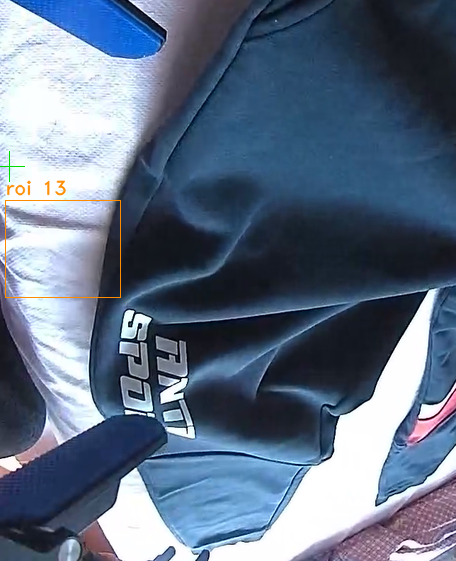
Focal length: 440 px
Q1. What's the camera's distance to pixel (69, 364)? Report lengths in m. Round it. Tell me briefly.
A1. The depth of pixel (69, 364) is 0.29 m.

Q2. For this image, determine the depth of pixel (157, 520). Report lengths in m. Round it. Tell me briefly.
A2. From the lens, pixel (157, 520) is about 0.54 m away.

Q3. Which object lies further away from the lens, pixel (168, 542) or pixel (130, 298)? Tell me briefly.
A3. Comparing pixel (168, 542) with pixel (130, 298), the object at greater depth is pixel (168, 542).

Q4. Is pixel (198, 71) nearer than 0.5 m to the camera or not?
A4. Yep

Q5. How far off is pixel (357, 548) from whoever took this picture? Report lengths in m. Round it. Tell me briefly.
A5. Pixel (357, 548) sits 0.88 m from the camera.

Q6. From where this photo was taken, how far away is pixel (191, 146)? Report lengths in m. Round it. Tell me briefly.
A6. Pixel (191, 146) appears at a camera distance of 0.20 m.

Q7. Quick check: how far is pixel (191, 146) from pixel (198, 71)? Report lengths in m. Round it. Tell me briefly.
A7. The segment joining pixel (191, 146) and pixel (198, 71) has a length of 0.04 m.

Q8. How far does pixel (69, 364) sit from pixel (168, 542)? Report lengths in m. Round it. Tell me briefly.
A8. Taking depth into account, pixel (168, 542) and pixel (69, 364) are 0.48 m apart.

